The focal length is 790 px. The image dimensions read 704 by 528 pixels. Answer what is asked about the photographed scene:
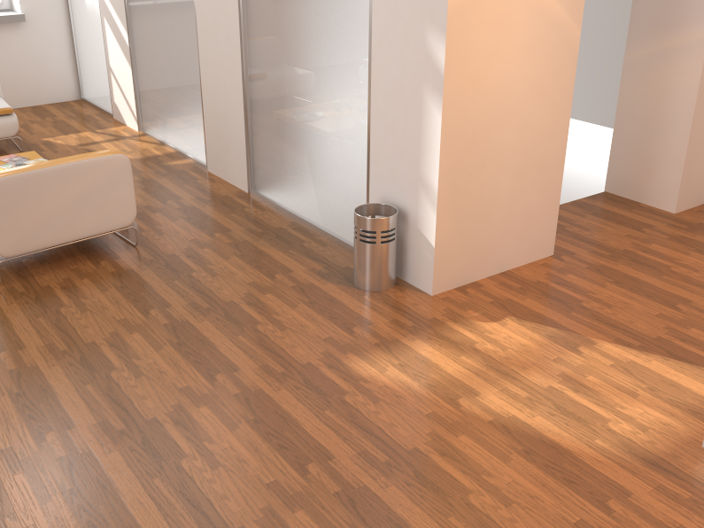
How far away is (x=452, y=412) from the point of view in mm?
3444

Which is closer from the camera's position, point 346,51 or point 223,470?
point 223,470

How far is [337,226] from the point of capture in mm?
5141

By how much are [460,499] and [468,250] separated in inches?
73.1

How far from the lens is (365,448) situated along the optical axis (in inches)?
126

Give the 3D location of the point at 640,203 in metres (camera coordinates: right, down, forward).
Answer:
(2.11, -0.44, 5.86)

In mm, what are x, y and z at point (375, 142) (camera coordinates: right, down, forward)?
(132, -704, 4557)

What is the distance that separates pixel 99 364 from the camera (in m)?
3.76

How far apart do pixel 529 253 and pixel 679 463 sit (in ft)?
6.28

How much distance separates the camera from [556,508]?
291cm

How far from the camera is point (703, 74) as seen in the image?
17.3 ft

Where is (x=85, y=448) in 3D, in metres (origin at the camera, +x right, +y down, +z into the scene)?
(-1.10, 0.76, 3.17)

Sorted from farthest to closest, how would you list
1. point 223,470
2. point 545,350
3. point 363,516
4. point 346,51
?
point 346,51
point 545,350
point 223,470
point 363,516

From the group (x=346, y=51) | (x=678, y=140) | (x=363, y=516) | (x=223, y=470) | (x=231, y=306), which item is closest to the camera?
(x=363, y=516)

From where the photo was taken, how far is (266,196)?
19.2 feet

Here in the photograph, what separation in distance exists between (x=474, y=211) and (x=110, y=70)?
5.02m

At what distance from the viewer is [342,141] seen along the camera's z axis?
16.0ft

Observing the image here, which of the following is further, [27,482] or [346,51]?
[346,51]

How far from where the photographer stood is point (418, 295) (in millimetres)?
4473

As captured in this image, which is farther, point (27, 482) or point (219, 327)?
point (219, 327)

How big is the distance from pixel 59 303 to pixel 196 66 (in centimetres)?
271

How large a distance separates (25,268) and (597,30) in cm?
574

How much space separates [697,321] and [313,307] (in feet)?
6.67
